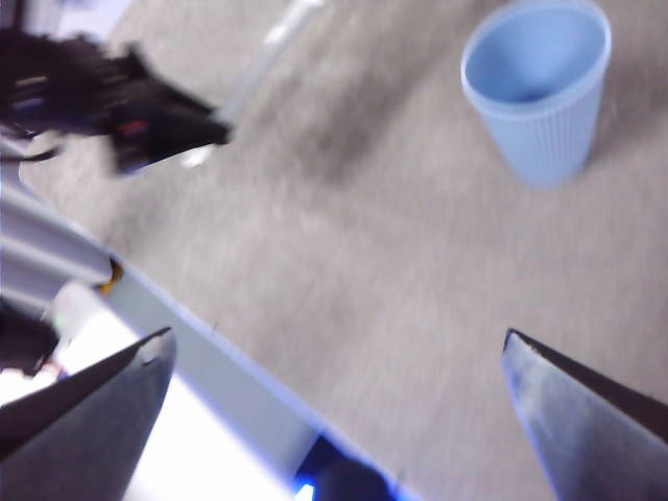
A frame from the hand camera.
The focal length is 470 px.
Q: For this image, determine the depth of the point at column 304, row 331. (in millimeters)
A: That's 403 millimeters.
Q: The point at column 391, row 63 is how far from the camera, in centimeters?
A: It's about 47.4 centimeters away.
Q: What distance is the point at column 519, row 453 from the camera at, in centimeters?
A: Somewhere near 30.0 centimeters.
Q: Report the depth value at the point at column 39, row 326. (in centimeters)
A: Depth: 51.5 centimeters.
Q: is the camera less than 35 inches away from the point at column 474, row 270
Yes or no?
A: yes
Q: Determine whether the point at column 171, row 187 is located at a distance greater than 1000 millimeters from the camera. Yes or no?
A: no
